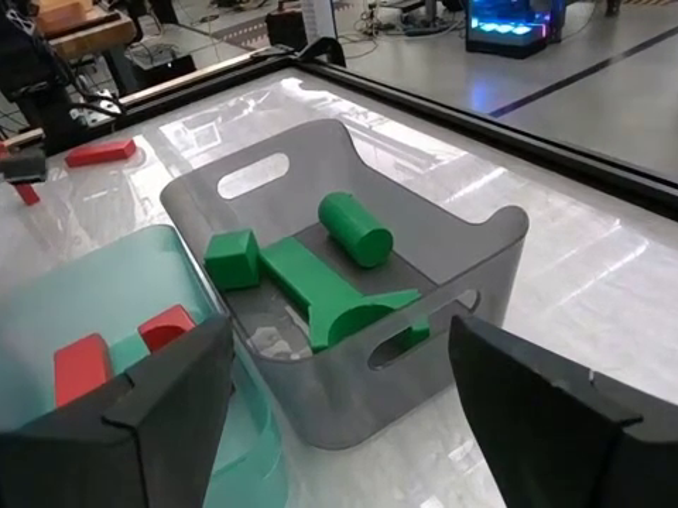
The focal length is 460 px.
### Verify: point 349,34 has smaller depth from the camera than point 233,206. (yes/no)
no

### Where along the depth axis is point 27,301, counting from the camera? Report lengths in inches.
Looks like 10.3 inches.

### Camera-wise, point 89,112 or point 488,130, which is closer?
point 488,130

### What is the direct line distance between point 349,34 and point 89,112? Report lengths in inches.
My estimate is 129.2 inches.

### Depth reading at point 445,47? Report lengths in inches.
I'd say 121.2 inches.

